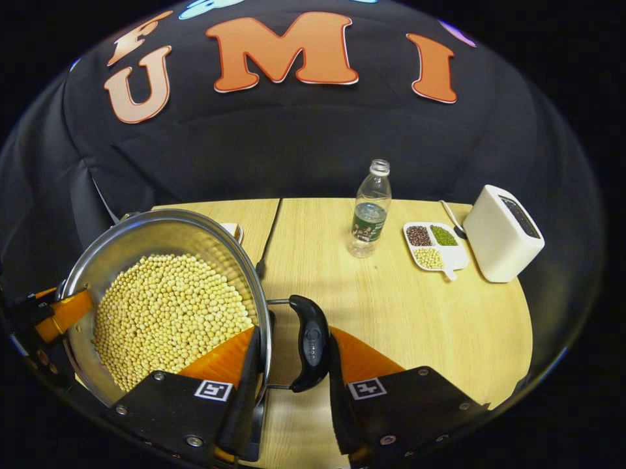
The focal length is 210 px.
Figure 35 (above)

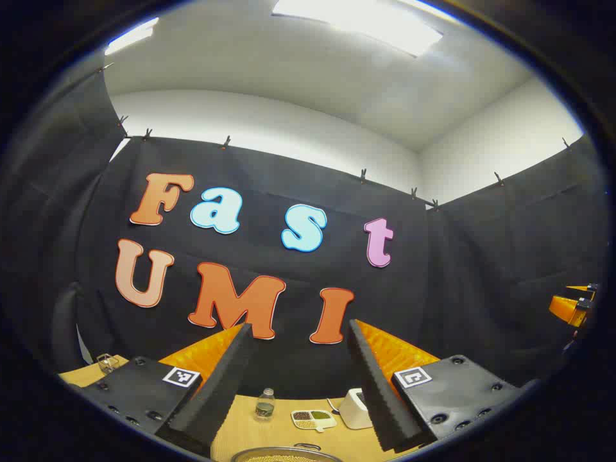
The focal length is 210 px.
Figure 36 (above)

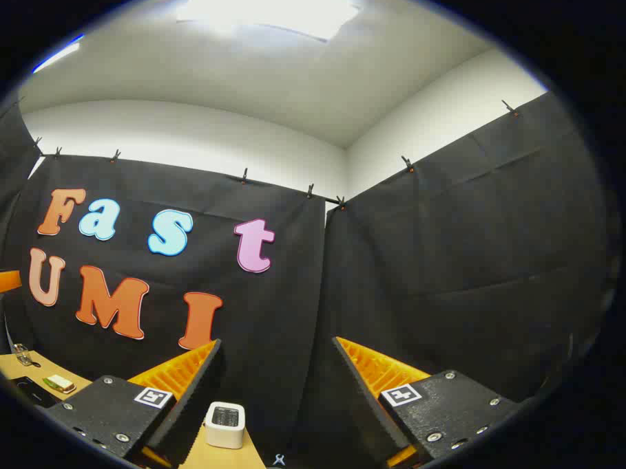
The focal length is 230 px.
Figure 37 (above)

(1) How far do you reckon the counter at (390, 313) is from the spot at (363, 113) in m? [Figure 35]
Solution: 0.533
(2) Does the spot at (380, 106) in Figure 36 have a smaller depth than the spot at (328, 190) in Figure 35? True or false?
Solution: false
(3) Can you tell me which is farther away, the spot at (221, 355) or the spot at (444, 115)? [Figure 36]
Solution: spot at (444, 115)
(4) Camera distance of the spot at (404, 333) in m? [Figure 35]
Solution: 0.304
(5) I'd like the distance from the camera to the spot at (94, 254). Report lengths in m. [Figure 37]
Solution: 0.575
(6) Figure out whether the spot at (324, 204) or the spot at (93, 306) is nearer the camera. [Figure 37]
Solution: spot at (93, 306)
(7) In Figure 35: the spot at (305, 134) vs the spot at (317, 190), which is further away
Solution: spot at (317, 190)
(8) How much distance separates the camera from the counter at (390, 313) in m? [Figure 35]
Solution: 0.339
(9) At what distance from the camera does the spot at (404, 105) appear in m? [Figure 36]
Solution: 1.509
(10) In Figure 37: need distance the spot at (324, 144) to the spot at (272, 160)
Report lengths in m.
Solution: 0.700
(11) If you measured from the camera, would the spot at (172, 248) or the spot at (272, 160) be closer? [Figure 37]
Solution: spot at (172, 248)
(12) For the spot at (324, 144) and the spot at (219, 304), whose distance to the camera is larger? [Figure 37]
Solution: spot at (324, 144)
